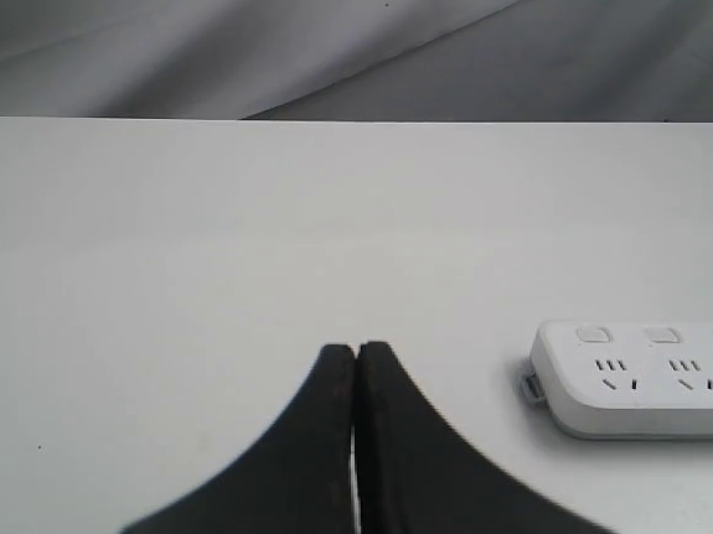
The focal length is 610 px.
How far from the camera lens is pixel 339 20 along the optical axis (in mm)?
848

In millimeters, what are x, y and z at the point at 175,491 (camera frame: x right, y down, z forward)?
(-87, 108, 299)

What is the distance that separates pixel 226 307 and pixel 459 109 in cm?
67.3

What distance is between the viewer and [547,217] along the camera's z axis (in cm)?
51.8

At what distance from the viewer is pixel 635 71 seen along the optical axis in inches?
38.52

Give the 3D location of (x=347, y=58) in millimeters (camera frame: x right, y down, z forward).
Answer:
(-13, -305, 885)

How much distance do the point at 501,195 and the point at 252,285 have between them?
248 mm

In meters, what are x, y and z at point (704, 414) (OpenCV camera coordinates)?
(0.180, 0.076, 0.322)

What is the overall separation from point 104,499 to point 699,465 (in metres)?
0.297

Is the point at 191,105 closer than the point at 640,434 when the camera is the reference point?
No

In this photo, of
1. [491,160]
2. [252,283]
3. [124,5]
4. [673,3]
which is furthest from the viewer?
[673,3]

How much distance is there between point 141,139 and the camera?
615 mm

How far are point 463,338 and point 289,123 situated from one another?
0.368 metres

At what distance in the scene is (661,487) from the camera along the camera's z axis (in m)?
0.311

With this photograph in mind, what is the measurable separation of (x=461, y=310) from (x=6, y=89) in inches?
27.69

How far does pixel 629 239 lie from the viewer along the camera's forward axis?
0.493 metres

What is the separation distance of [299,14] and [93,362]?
0.623 m

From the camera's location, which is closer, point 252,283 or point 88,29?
point 252,283

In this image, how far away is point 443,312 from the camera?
411 mm

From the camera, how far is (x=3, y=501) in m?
0.291

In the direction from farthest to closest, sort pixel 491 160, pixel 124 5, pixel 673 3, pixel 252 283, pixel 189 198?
1. pixel 673 3
2. pixel 124 5
3. pixel 491 160
4. pixel 189 198
5. pixel 252 283

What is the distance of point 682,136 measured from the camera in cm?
66.7

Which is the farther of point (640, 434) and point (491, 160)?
point (491, 160)
